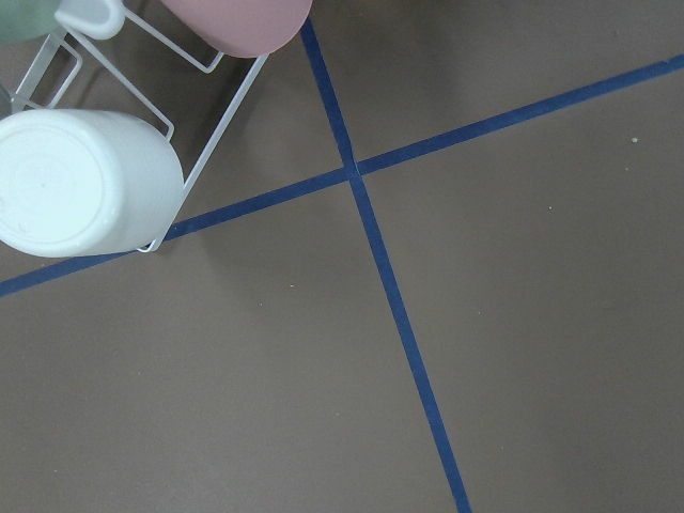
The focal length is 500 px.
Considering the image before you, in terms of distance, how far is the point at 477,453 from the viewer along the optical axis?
1.203 feet

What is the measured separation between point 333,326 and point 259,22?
0.202 meters

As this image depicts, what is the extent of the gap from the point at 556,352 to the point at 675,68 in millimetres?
218

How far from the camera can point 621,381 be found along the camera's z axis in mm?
364

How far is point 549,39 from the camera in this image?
346 millimetres

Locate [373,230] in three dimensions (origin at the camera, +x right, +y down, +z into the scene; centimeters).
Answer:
(2.2, -2.1, 35.5)

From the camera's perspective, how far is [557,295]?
35.9 centimetres

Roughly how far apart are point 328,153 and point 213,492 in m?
0.262

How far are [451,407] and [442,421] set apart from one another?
1.2 centimetres

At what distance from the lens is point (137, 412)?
1.188 ft

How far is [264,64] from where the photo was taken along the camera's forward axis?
0.346 metres

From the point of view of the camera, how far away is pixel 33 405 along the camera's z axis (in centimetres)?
36.1

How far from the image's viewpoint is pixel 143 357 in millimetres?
359

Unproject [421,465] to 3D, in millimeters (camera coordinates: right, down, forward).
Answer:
(58, 152, 367)

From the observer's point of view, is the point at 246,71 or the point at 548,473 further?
the point at 548,473

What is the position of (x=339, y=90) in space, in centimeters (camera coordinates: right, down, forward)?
(-0.2, -11.8, 34.7)

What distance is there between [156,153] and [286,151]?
12.3 centimetres

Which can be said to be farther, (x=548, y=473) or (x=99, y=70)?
(x=548, y=473)

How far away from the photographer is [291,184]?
0.352 m

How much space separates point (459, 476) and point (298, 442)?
0.397 ft
